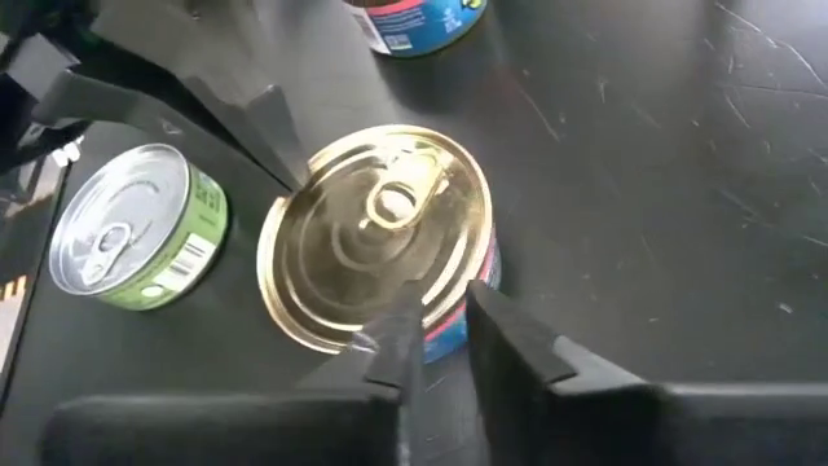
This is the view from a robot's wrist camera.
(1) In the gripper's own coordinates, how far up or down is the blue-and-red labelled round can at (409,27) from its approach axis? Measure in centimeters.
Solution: up by 7.8
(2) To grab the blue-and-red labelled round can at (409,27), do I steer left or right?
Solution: left
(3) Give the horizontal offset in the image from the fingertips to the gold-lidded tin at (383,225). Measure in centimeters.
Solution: left by 2.0
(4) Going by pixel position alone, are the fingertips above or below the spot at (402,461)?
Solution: above
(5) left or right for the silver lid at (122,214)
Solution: left
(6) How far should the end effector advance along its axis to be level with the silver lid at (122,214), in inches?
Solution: 4.2
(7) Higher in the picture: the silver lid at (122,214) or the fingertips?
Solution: the silver lid at (122,214)
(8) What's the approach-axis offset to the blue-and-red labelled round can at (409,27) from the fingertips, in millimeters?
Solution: 151
